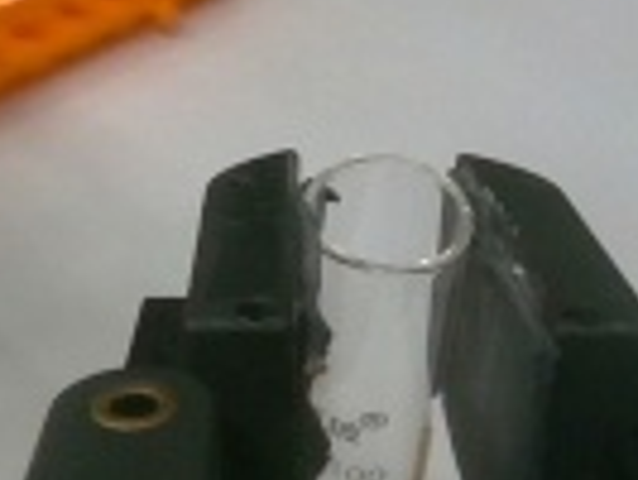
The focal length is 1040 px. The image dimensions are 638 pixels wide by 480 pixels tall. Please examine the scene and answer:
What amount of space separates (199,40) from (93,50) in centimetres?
4.6

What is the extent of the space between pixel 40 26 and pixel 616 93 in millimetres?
235

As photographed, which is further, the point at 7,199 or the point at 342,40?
the point at 342,40

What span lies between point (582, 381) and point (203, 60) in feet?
1.260

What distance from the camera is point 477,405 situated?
87 mm

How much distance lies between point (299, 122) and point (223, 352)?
33.9 cm

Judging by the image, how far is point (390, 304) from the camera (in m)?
0.080

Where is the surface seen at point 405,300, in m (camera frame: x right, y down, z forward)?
(0.007, 0.005, 0.081)

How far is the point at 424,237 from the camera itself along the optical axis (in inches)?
3.35

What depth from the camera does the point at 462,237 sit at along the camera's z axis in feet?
0.263

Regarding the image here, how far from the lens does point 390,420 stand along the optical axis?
0.287 ft

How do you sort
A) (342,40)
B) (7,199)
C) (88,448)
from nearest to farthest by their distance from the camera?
(88,448) → (7,199) → (342,40)

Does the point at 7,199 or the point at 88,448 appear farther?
the point at 7,199

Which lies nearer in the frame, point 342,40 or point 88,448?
point 88,448

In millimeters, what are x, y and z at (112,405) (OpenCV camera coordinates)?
(-14, 11, 69)

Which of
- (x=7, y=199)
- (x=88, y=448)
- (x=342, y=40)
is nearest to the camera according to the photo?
(x=88, y=448)

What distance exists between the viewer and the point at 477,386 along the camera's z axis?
8.6cm

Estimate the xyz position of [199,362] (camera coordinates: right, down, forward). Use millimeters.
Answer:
(-9, 9, 74)

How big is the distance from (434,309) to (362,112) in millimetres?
332

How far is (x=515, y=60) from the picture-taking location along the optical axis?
43.4 cm

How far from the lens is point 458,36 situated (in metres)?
0.447

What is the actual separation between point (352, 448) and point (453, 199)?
0.075 ft

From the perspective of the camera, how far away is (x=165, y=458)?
64 millimetres
